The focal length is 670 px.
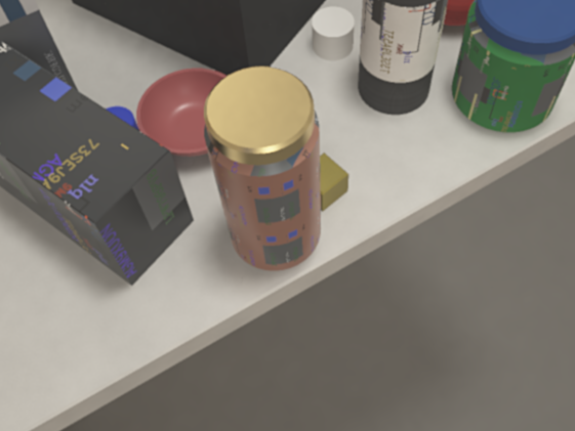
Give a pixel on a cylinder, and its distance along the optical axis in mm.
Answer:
[332,33], 552 mm

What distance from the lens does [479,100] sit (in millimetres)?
505

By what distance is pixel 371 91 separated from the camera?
20.87 inches

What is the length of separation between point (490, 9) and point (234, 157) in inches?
8.74

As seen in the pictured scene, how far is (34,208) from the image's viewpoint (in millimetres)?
499

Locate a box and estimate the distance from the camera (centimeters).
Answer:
[67,160], 42.3 centimeters

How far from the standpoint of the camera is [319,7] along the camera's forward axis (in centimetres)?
60.6

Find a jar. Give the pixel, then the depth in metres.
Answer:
(519, 47), 0.448 metres

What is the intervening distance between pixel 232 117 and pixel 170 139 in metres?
0.183

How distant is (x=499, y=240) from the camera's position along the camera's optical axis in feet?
4.768

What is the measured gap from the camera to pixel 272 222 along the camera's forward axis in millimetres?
412

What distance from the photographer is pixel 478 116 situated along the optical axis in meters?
0.518

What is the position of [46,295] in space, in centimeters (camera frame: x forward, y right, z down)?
(47.9, -16.8, 5.6)

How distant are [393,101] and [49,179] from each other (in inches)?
10.37

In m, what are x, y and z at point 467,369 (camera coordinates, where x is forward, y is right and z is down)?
(1.317, 0.355, 0.302)

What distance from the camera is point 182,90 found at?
549 millimetres
